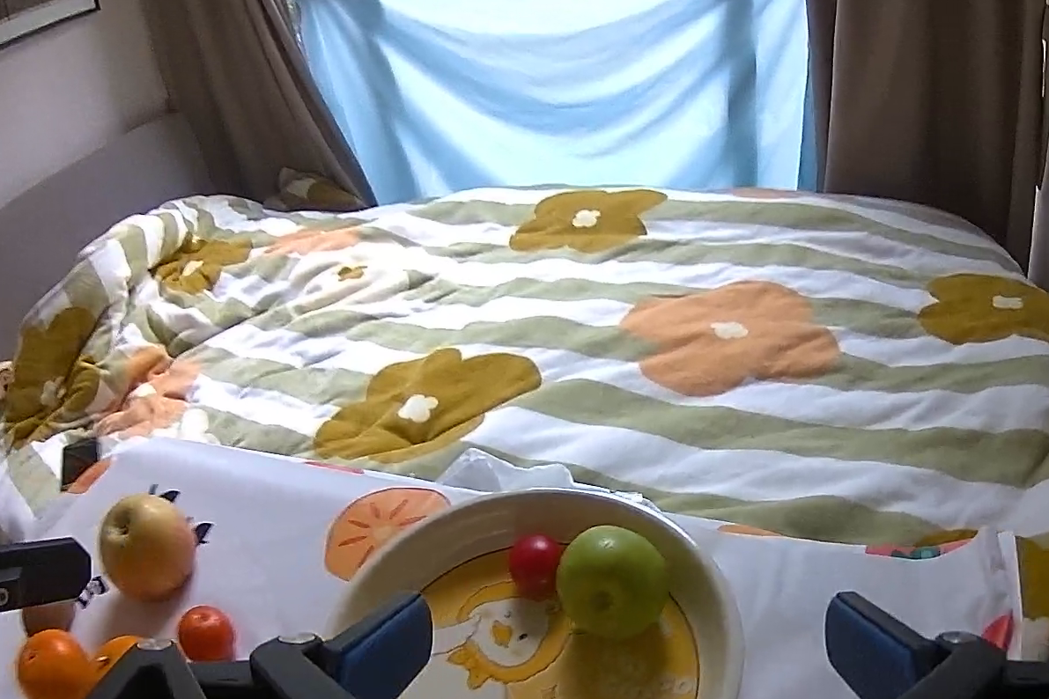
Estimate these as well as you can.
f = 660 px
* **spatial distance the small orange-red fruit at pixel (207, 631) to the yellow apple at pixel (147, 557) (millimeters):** 81
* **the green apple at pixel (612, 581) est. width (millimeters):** 53
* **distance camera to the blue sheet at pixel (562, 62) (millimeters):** 1381
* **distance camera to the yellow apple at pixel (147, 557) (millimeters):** 336
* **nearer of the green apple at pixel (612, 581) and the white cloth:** green apple
